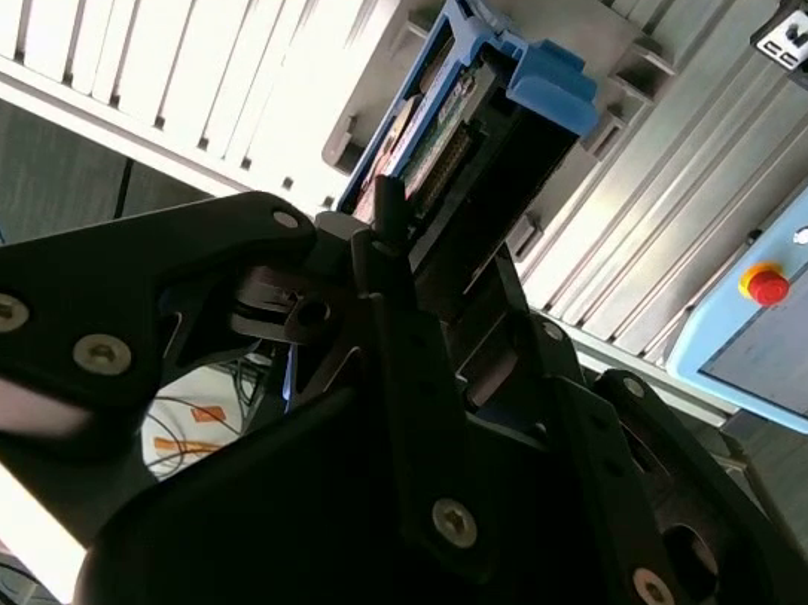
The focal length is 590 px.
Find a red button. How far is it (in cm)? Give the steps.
Position in the image: (768, 287)
Opposite edges: (755, 275), (781, 301)
Apparent size = sqrt((781 - 755)^2 + (301 - 275)^2) = 37 px
Physical size: about 3.2 cm
Distance = focal length * physical size / apparent size = 590 * 3.2 / 37 = 51.0 cm
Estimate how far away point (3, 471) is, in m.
0.067
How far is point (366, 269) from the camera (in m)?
0.111
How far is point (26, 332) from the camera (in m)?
0.069
